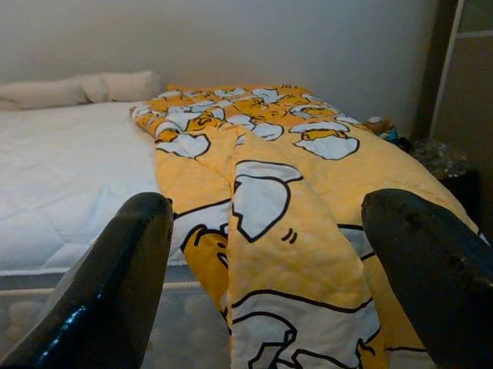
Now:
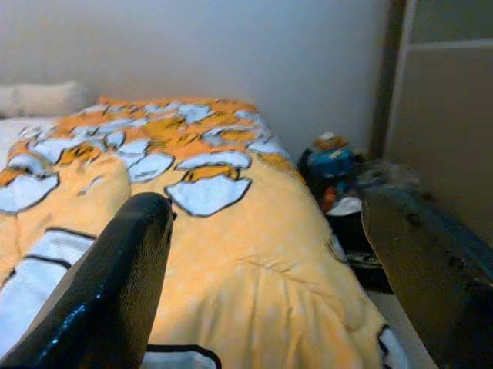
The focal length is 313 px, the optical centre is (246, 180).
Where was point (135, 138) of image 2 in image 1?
[233, 114]
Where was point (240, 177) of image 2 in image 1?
[348, 136]
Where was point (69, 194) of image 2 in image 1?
[227, 145]
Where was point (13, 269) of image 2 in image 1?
[233, 182]
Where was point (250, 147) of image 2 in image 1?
[338, 119]
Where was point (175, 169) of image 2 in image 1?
[290, 132]
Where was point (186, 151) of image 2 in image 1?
[286, 121]
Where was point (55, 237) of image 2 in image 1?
[250, 165]
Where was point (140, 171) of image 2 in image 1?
[260, 134]
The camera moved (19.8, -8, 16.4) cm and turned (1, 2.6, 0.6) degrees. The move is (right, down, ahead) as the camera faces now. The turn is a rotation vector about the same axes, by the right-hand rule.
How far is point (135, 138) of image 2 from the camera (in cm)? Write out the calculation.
Match in image 1: (233, 114)
Lens distortion: small
Without the rotation = (233, 114) rotated by (-1, -2.6, -0.6) degrees = (218, 120)
Shift in x = 218 - 135 = 83 px
Pixels from centre = 218 - 246 = -28 px
Depth = (focal length * move right - pixels from centre * move ahead) / shift = (313 * 19.8 - (-28) * 16.4) / 83 = (6197.4 - (-459.2)) / 83 = 6656.6 / 83 = 80.2 cm
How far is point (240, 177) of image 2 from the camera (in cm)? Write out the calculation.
Match in image 1: (348, 136)
Lens distortion: small
Without the rotation = (348, 136) rotated by (-1, -2.6, -0.6) degrees = (332, 141)
Shift in x = 332 - 240 = 92 px
Pixels from centre = 332 - 246 = 86 px
Depth = (focal length * move right - pixels from centre * move ahead) / shift = (313 * 19.8 - 86 * 16.4) / 92 = (6197.4 - 1410.4) / 92 = 4787 / 92 = 52.0 cm
